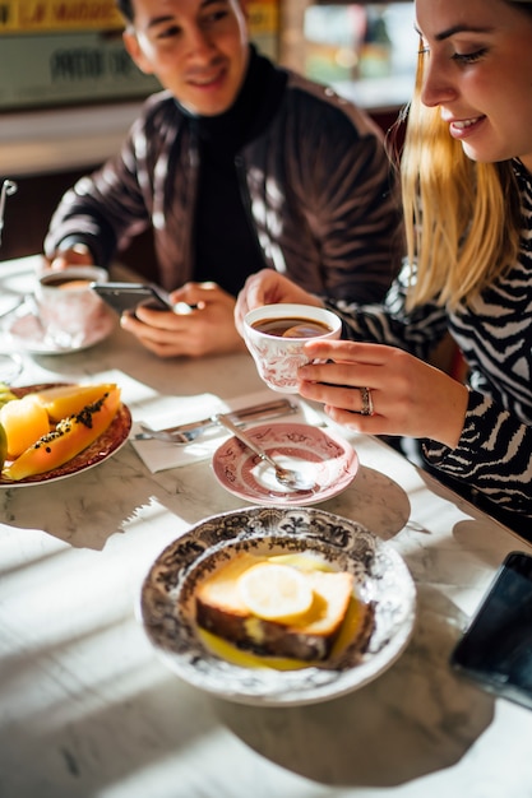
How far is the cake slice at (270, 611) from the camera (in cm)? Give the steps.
Edges: (194, 610), (366, 610)
Real size across the view ≈ 18.4 cm
Size in the image = 366 - 194 = 172 px
Focal length ≈ 760 px
Depth = focal length * real size / size in the image = 760 * 18.4 / 172 = 81.3 cm
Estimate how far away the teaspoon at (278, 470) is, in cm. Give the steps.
Edges: (216, 418), (310, 490)
Real size across the view ≈ 18.0 cm
Size in the image = sqrt((310 - 216)^2 + (490 - 418)^2) = 118 px
Depth = focal length * real size / size in the image = 760 * 18.0 / 118 = 115.9 cm
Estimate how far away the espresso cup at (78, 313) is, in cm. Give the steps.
Edges: (75, 266), (75, 350)
Real size across the view ≈ 17.6 cm
Size in the image = 350 - 266 = 84 px
Depth = focal length * real size / size in the image = 760 * 17.6 / 84 = 159.2 cm
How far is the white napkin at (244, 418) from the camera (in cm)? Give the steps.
Edges: (137, 452), (306, 404)
Real size across the view ≈ 30.2 cm
Size in the image = sqrt((306 - 137)^2 + (452 - 404)^2) = 176 px
Depth = focal length * real size / size in the image = 760 * 30.2 / 176 = 130.4 cm
